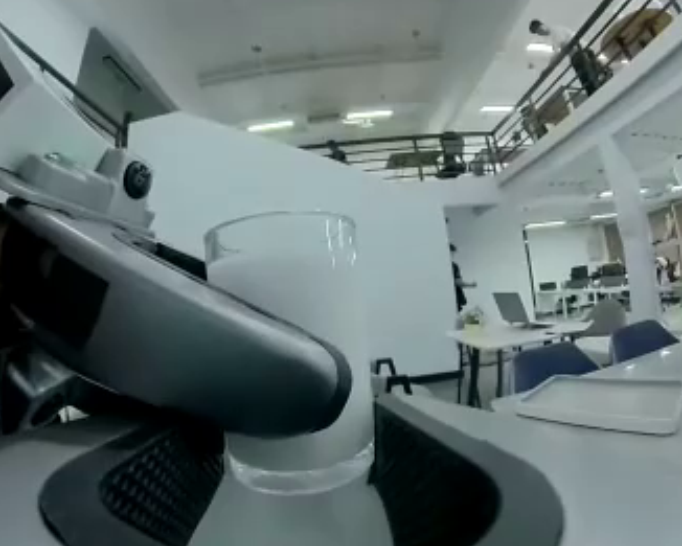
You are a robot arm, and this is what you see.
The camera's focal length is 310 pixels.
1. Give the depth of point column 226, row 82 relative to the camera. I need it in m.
5.778 m
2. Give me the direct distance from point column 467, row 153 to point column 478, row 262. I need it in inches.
84.2 in
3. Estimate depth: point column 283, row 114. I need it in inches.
290.0 in
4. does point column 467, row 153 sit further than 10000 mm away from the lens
Nope
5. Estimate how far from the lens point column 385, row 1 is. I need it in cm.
453.6 cm
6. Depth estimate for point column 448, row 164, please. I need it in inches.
216.6 in
